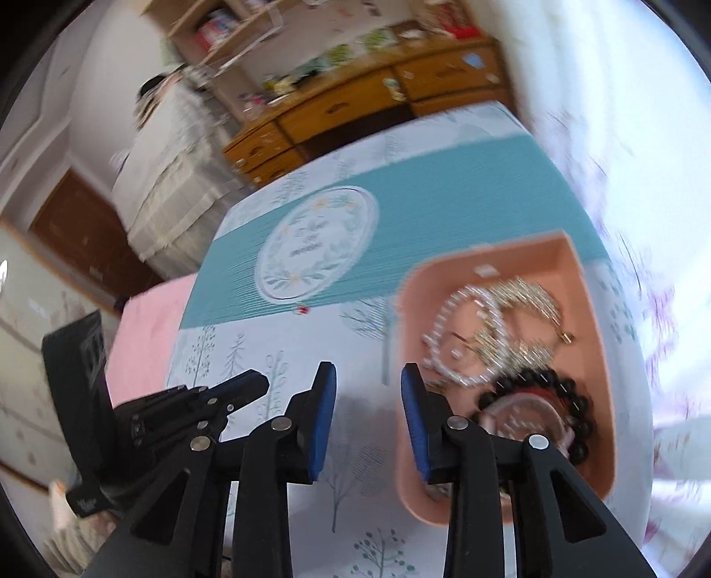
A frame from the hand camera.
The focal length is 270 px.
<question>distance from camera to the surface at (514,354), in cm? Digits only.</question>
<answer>16.9</answer>
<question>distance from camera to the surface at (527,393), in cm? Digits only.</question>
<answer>14.3</answer>
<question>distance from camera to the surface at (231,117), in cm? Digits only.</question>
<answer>105.1</answer>
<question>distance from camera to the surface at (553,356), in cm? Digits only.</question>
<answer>16.1</answer>
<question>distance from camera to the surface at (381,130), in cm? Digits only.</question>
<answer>86.3</answer>
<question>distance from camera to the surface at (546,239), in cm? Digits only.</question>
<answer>15.8</answer>
